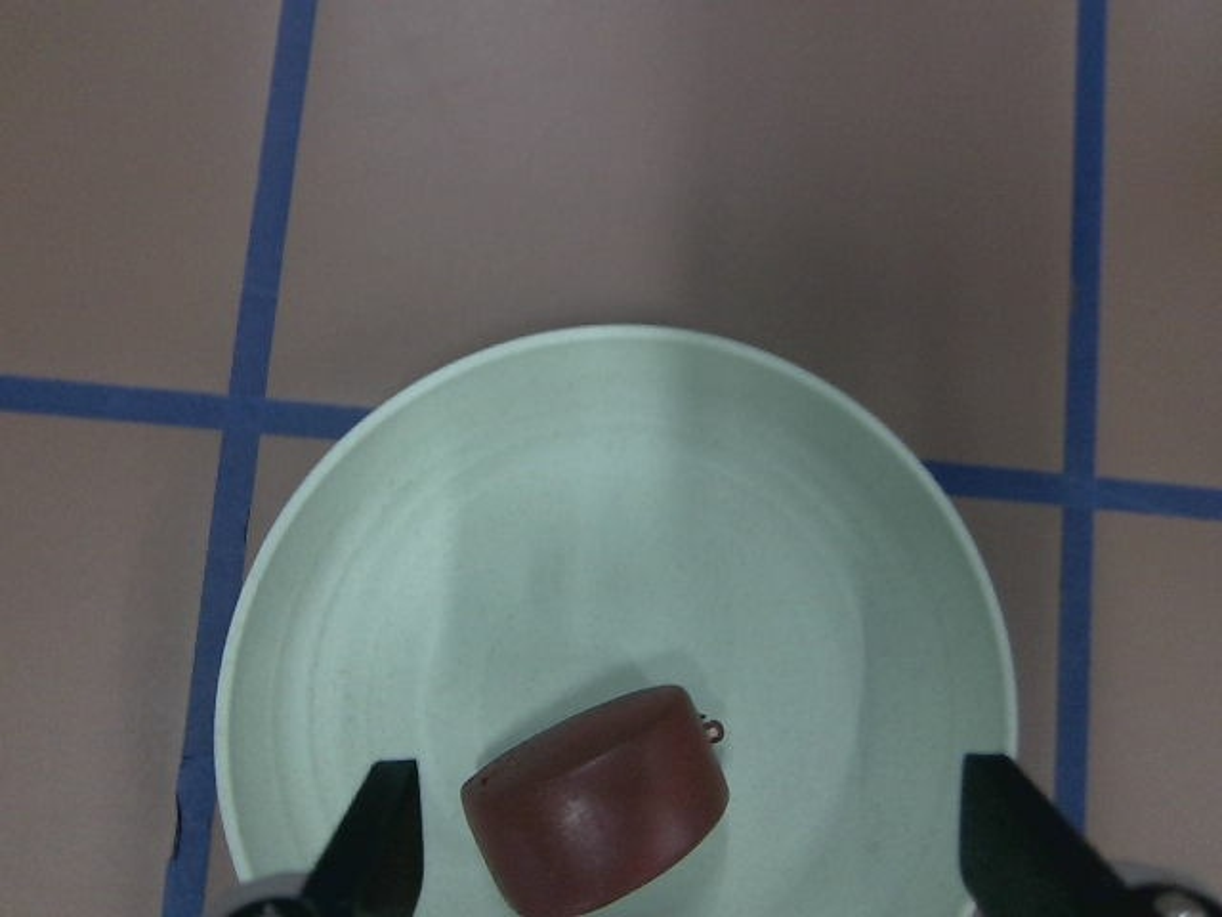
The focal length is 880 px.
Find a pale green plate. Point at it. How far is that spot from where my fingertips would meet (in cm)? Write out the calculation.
Where the fingertips would meet: pixel (684, 778), depth ≈ 16.0 cm
Pale green plate: pixel (592, 514), depth ≈ 24.3 cm
Ahead = object depth − fingertip depth = 24.3 − 16.0 = 8.3 cm
Right of the fingertips ≈ -1.9 cm
Down from the fingertips ≈ -4.3 cm
Straight-line distance = √(ahead² + right² + down²) = √(8.3² + (-1.9)² + (-4.3)²) = 9.5 cm
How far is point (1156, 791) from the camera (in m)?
0.26
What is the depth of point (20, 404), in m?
0.23
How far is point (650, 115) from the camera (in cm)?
25.7
